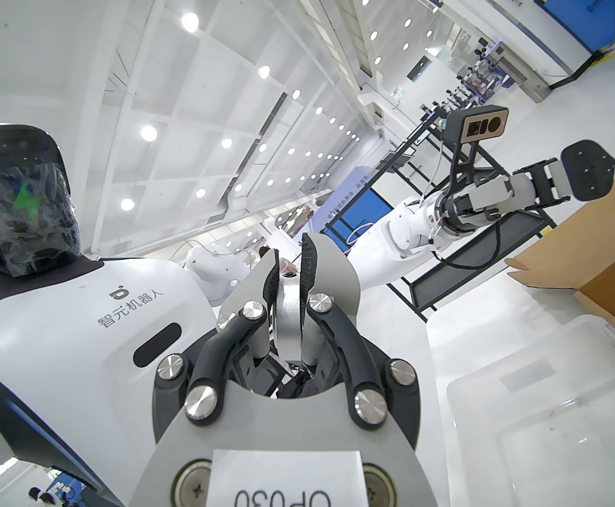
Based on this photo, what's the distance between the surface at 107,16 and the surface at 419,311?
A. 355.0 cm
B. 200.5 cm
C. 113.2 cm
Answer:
A
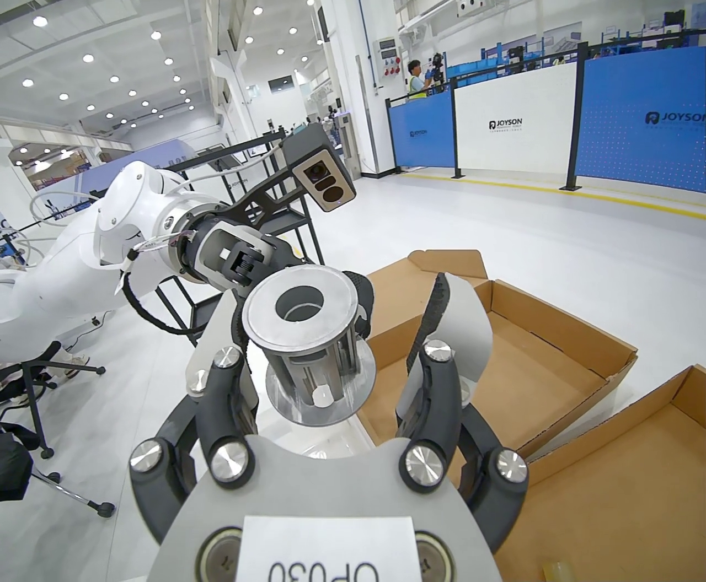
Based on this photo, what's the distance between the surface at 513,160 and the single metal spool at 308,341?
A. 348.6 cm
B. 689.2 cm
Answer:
A
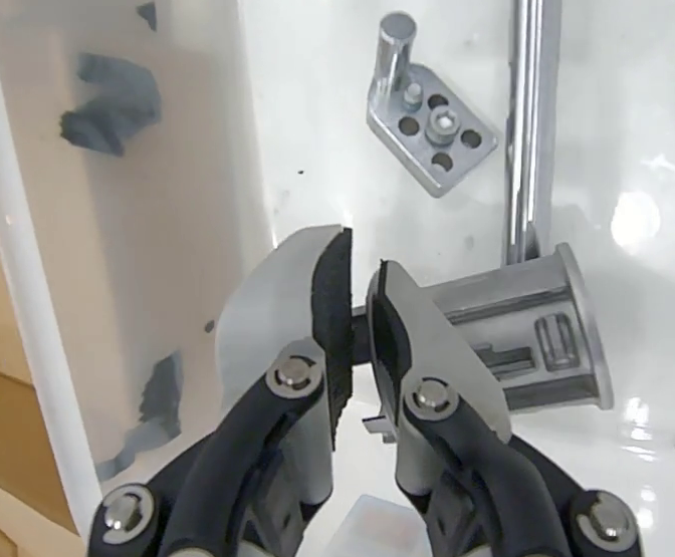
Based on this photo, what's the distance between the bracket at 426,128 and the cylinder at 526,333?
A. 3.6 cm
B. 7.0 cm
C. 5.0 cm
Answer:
B
